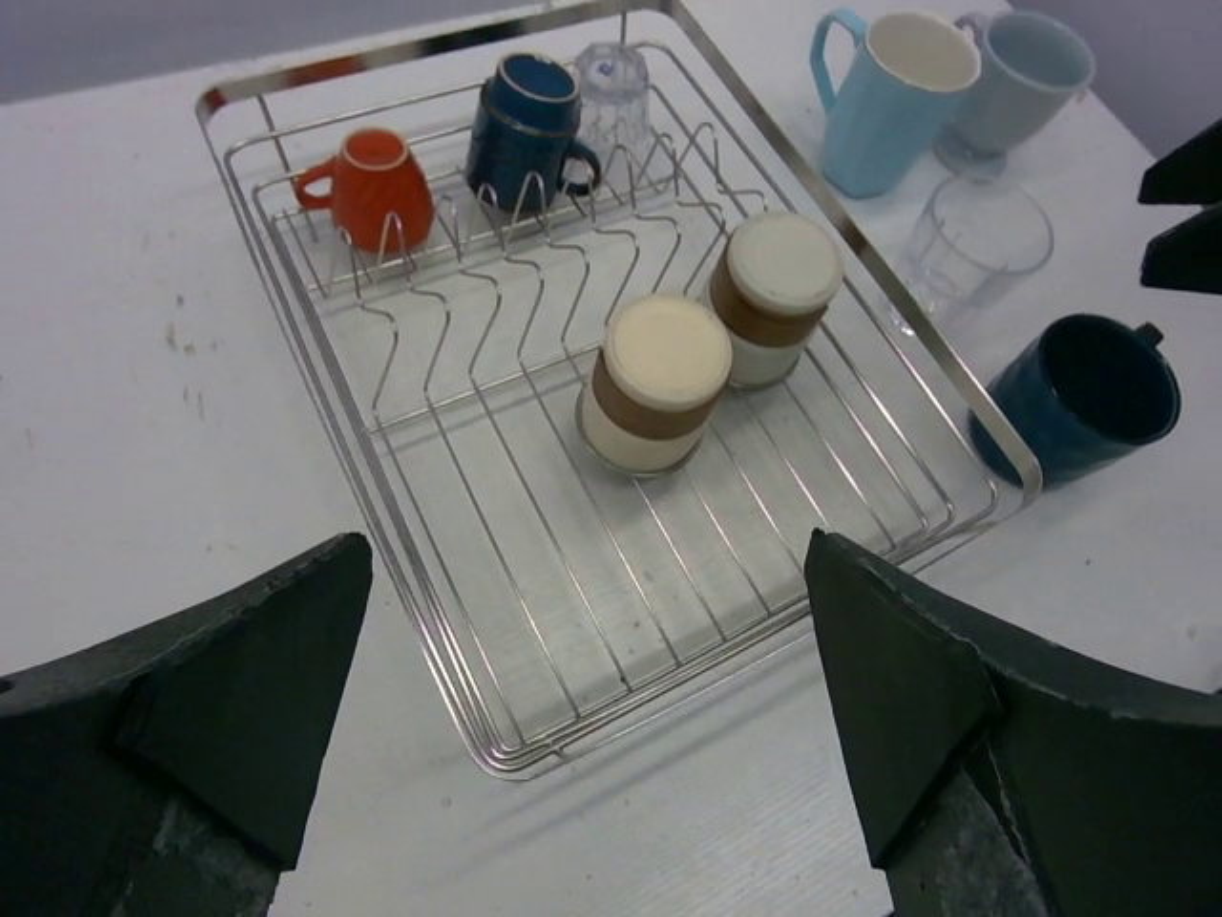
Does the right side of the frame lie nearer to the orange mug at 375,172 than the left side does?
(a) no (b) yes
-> a
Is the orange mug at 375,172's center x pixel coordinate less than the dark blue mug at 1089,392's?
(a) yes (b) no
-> a
